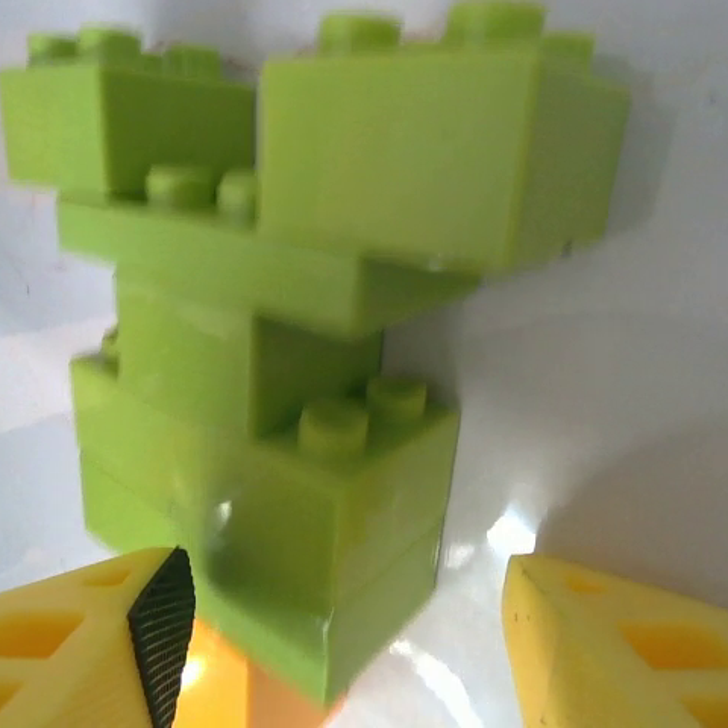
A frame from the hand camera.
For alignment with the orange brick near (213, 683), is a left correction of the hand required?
yep
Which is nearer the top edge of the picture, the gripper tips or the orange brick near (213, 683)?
the gripper tips
